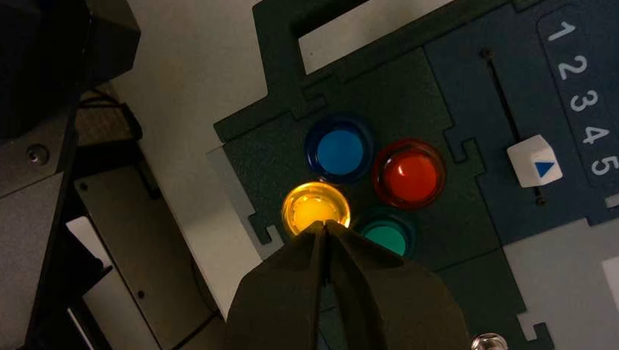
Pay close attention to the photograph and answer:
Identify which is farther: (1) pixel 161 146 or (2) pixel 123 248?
(2) pixel 123 248

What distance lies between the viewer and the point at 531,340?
15.7cm

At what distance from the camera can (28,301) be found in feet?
0.515

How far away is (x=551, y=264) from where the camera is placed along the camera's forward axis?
0.147 m

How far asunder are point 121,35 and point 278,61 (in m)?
0.071

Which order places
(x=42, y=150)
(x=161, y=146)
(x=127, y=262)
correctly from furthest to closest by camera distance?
(x=127, y=262)
(x=161, y=146)
(x=42, y=150)

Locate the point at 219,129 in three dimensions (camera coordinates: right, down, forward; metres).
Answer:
(-0.042, -0.022, 0.150)

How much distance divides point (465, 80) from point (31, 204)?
0.200m

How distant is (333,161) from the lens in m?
0.140

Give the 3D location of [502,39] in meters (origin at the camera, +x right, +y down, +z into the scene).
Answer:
(0.078, -0.055, 0.129)

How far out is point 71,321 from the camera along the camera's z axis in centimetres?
26.5

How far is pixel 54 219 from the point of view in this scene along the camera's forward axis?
147 mm

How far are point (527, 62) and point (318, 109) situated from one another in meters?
0.088

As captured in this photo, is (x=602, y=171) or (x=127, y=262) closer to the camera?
(x=602, y=171)

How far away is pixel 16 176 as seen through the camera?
138mm

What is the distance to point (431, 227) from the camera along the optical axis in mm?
149

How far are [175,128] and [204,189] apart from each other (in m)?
0.052

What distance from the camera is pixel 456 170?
0.467 ft

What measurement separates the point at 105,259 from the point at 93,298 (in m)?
0.044

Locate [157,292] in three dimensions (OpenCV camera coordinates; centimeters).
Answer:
(-19.1, 14.9, 39.5)

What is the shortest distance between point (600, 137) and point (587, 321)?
0.290ft

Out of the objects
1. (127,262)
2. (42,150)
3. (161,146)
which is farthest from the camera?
(127,262)

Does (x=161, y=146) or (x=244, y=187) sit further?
(x=161, y=146)
